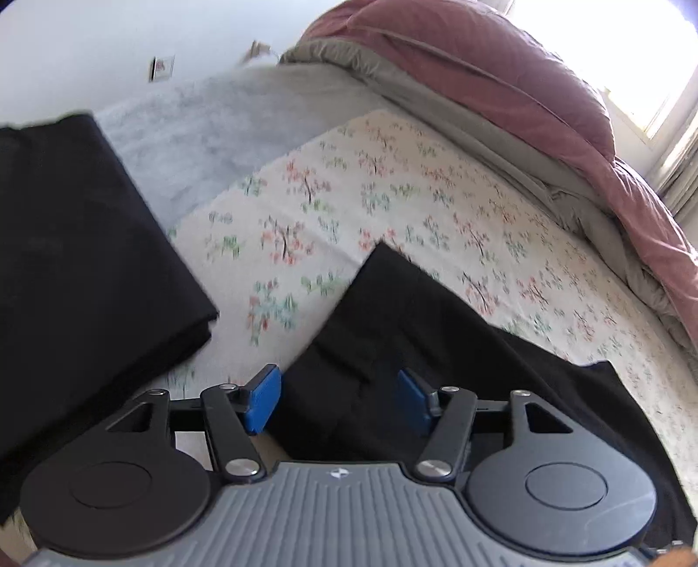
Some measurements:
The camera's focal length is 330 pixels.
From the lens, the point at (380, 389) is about 0.21 meters away.
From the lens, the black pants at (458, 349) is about 0.24 meters away.
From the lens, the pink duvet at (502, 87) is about 0.49 meters away.
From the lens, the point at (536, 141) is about 0.50 meters away.
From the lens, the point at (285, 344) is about 0.23 meters away.
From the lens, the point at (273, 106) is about 0.40 meters away.
